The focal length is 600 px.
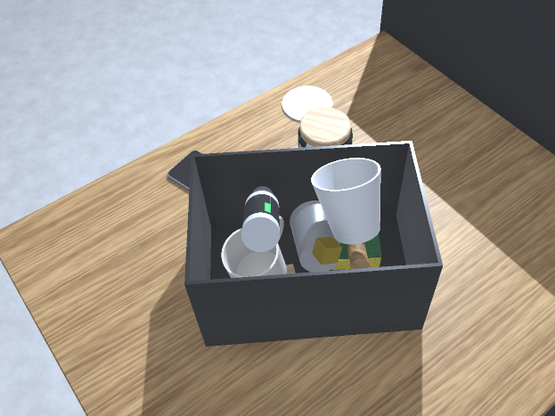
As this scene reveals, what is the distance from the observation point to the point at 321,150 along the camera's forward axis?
815mm

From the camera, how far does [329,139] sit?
0.90m

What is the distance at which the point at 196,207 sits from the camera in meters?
0.80

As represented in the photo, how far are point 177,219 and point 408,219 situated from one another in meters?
0.36

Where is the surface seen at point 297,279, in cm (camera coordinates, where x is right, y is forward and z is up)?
(2.4, 70.0, -8.3)

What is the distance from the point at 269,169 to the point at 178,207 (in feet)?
0.68

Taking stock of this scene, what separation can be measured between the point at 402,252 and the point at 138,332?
0.40 metres

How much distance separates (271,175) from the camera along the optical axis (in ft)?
2.79

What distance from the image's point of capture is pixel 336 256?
0.76 meters

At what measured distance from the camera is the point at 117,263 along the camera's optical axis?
92.0cm

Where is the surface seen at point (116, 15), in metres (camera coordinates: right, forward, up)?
(-0.720, 2.741, 0.862)

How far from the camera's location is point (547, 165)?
99.4 cm

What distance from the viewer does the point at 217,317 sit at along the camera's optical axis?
30.12 inches

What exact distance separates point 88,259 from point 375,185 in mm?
461

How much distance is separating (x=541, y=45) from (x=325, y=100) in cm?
37.9

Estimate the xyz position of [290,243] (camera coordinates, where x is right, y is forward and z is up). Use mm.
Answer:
(21, 922, -55)

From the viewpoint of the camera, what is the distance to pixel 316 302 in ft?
2.45

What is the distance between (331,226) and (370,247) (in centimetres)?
12.1
